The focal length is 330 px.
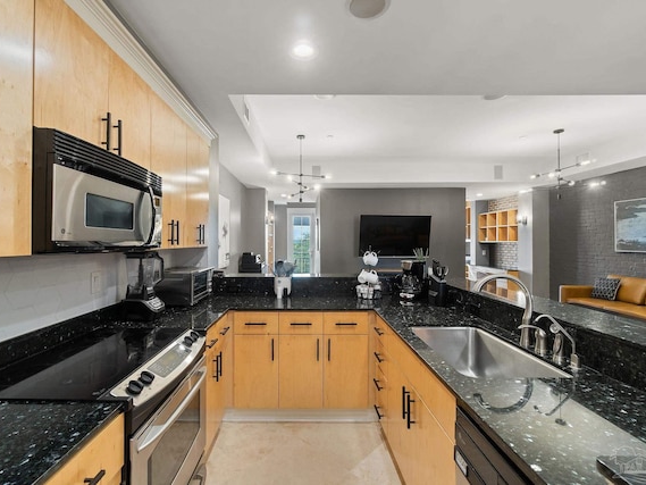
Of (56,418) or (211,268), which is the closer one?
(56,418)

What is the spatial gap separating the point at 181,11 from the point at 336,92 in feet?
3.65

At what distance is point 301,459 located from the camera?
219 centimetres

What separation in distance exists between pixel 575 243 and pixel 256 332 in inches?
264

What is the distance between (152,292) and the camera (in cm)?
211

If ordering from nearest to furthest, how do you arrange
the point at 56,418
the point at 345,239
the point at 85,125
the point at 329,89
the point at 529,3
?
the point at 56,418 → the point at 85,125 → the point at 529,3 → the point at 329,89 → the point at 345,239

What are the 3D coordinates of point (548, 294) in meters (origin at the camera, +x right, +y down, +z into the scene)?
(4.69, 1.09, 7.05)

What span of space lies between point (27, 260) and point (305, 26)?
5.52 ft

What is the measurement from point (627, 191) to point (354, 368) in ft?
18.7

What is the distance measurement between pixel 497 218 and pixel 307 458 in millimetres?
8004

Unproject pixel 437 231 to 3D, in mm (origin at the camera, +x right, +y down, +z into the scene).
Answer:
(2319, -230, 6797)

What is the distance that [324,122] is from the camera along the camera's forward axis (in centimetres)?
393

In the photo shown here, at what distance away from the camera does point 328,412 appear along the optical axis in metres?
2.61

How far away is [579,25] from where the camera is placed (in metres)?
1.68

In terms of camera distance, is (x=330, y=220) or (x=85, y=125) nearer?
(x=85, y=125)

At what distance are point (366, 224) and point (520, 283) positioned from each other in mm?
4948

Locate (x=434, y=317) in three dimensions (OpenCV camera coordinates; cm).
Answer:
(76, 51, 229)

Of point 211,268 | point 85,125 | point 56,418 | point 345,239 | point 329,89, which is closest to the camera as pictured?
point 56,418

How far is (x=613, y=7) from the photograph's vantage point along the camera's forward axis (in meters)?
1.57

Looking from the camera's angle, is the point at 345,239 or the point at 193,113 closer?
the point at 193,113

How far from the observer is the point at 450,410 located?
48.3 inches

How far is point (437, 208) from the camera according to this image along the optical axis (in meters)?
6.80

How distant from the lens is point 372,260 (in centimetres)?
307
